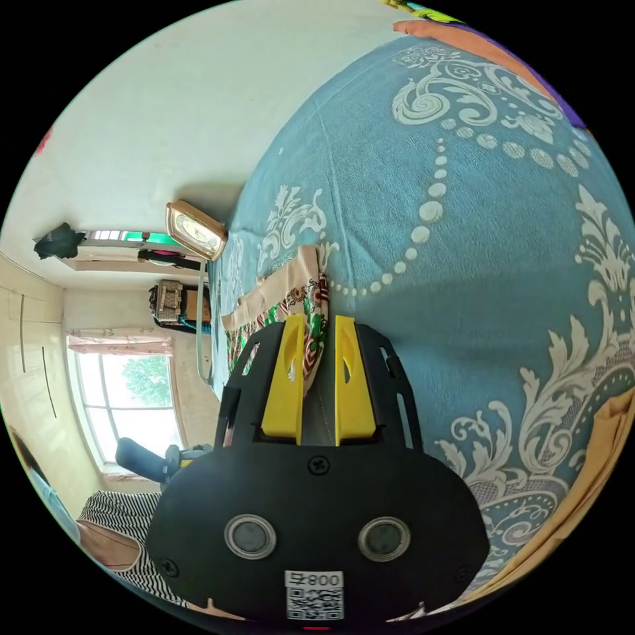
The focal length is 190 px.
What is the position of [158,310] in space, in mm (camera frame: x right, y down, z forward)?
(-2345, -159, 2072)

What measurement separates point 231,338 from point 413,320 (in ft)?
2.169

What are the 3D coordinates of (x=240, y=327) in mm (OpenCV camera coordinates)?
(-256, 18, 563)

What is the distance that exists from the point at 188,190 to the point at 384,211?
103.0 cm

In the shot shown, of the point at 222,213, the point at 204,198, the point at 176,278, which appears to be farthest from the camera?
the point at 176,278

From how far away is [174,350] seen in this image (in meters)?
2.934

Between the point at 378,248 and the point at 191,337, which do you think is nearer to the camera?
the point at 378,248

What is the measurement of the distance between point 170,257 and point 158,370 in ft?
9.977

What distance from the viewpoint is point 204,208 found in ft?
2.668

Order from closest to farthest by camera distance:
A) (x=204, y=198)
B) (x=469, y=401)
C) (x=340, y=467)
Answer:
(x=340, y=467)
(x=469, y=401)
(x=204, y=198)

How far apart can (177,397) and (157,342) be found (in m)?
1.185

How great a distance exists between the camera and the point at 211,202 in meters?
0.783

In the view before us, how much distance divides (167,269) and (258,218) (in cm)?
233.5

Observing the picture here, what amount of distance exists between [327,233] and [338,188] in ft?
0.238

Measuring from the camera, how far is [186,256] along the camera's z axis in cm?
121.0

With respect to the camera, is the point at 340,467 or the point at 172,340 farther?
the point at 172,340

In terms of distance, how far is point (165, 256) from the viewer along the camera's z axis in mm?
1110

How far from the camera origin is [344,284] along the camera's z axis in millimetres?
224

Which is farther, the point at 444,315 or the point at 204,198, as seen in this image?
the point at 204,198

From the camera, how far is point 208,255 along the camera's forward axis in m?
1.147

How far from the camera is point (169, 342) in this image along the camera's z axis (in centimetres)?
283.5

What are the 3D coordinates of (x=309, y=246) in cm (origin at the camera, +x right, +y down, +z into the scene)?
(-1.7, -11.6, 27.1)

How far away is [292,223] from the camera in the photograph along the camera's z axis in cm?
33.4
